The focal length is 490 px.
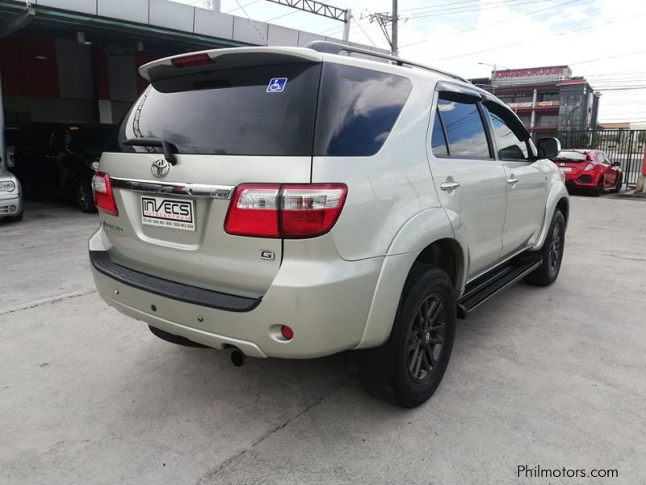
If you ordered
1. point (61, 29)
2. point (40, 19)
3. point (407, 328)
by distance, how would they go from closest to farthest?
1. point (407, 328)
2. point (40, 19)
3. point (61, 29)

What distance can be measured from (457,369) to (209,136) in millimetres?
2095

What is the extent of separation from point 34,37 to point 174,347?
16796mm

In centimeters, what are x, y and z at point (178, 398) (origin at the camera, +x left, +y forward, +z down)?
(82, 281, 89)

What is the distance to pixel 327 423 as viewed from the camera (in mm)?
2557

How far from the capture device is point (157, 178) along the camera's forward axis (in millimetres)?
2373

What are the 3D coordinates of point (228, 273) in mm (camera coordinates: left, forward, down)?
(421, 2184, 138)

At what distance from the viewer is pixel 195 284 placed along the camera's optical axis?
91.7 inches

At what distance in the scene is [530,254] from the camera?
15.2 ft

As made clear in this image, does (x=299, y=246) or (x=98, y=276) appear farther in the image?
(x=98, y=276)

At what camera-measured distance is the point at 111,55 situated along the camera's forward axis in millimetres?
17422

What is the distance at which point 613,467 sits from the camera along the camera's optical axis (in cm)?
223

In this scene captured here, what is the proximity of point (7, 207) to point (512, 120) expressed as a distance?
792 centimetres

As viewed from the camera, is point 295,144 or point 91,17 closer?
point 295,144

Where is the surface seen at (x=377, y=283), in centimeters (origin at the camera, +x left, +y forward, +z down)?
(-24, 219, 18)

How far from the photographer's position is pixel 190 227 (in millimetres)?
2287

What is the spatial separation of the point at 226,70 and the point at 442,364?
1992 millimetres

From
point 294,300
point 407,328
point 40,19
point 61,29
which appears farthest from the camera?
point 61,29

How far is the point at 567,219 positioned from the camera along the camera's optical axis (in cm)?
526

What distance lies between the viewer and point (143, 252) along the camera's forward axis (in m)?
2.54

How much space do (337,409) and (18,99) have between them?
59.5 feet

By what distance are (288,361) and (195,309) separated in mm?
1166

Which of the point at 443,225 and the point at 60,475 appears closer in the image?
the point at 60,475
